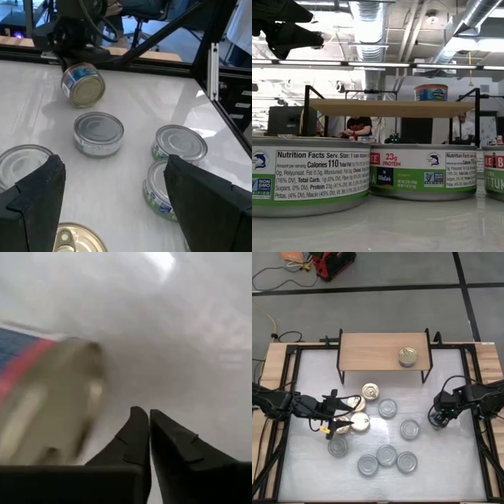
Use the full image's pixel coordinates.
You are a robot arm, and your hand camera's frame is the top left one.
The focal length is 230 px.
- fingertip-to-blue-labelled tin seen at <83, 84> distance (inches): 13.4
